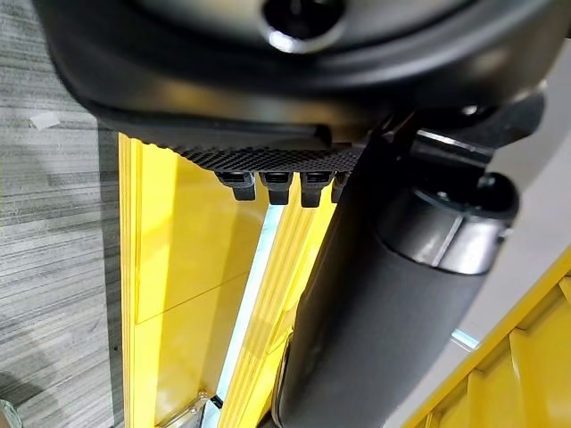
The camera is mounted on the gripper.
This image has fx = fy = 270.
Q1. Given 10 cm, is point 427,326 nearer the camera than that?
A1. yes

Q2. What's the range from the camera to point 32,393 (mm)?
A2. About 802 mm from the camera.

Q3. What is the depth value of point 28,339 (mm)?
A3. 715 mm or so.

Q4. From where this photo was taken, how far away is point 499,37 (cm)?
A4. Roughly 3.9 cm from the viewpoint.

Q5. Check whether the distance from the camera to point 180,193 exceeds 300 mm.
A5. yes

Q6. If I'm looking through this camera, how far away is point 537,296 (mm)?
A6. Depth: 555 mm.

